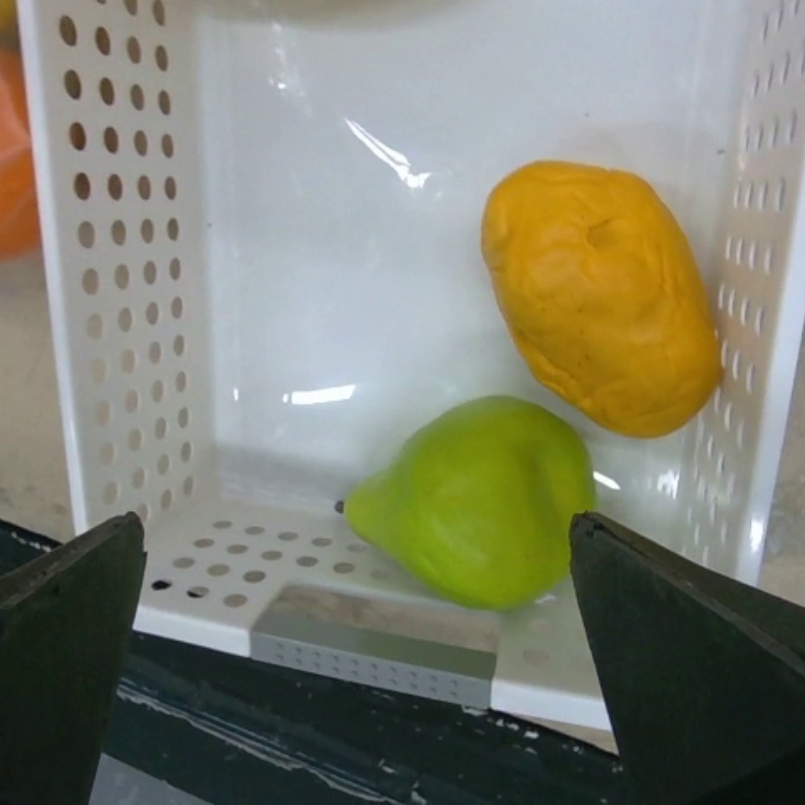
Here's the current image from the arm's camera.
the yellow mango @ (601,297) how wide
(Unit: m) 0.06
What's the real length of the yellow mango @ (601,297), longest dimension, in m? 0.09
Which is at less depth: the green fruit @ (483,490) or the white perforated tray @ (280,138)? green fruit
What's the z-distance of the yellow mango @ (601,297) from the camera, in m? 0.20
